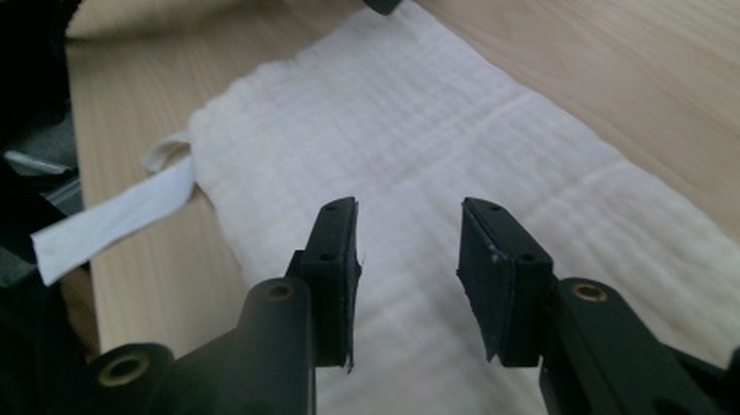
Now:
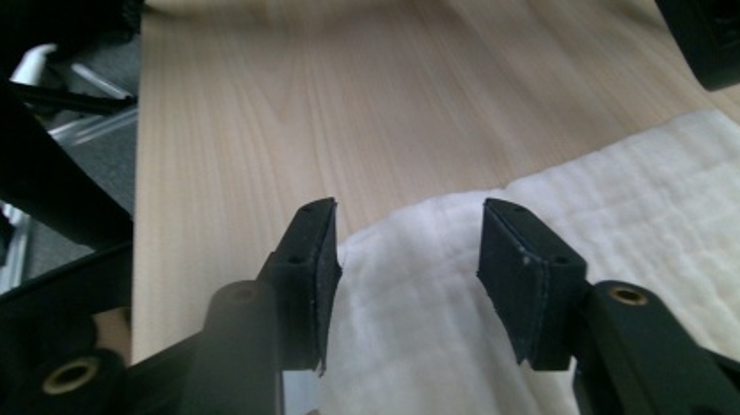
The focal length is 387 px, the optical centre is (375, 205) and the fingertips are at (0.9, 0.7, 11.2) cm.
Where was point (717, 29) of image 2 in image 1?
out of view
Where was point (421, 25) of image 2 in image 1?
[269, 17]
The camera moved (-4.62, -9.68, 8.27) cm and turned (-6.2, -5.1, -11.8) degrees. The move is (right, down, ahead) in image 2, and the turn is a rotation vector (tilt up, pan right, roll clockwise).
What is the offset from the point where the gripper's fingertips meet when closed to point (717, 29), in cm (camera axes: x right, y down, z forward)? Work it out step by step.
Match in image 1: out of view, so can't triangulate
Depth ~ 9.2 cm
Right of the camera = (x - centre x) * depth / focal length = (717 - 375) * 9.2 / 387 = 8.1 cm
Down from the camera = (y - centre y) * depth / focal length = (29 - 205) * 9.2 / 387 = -4.2 cm
Offset = (right, down, depth) - fingertips = (8.1, -4.2, 9.2) - (0.9, 0.7, 11.2) = (7.2, -4.9, -2.0) cm
Is that point where the fingertips would close? no
